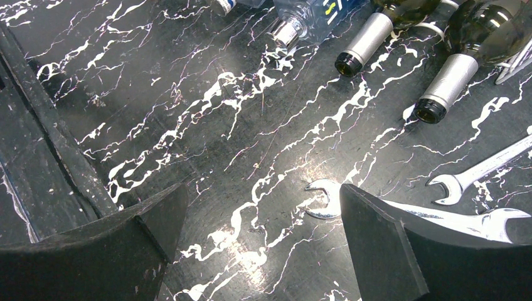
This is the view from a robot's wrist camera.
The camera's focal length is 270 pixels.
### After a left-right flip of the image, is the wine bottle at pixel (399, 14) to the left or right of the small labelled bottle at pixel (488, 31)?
Right

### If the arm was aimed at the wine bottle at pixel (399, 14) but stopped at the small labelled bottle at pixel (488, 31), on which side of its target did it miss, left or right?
Right

